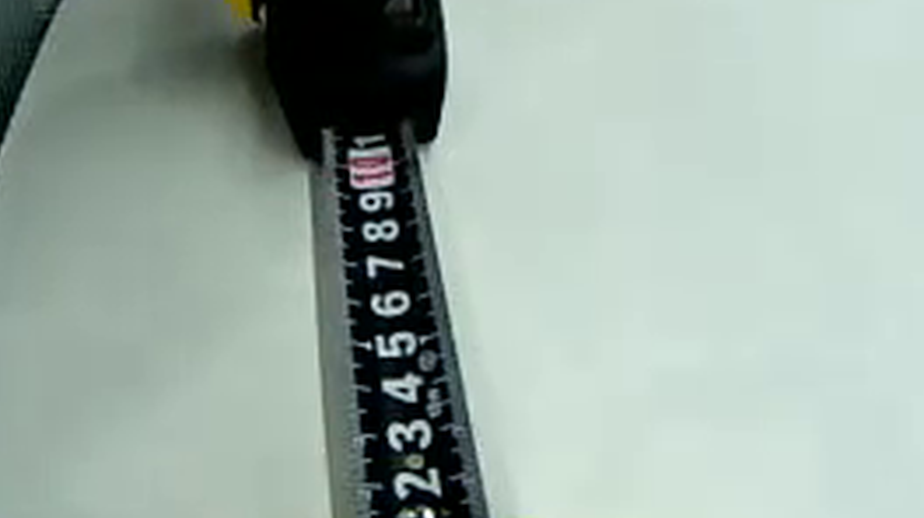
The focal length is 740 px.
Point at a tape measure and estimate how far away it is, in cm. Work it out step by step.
Location: (400, 425)
Opposite edges: (328, 383), (458, 356)
Size in the image = sqrt((458 - 328)^2 + (383 - 356)^2) = 133 px
Actual size ≈ 2.6 cm
Distance = focal length * actual size / size in the image = 740 * 2.6 / 133 = 14.5 cm
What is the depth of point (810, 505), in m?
0.127
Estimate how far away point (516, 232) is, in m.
0.178
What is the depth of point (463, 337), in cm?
15.9
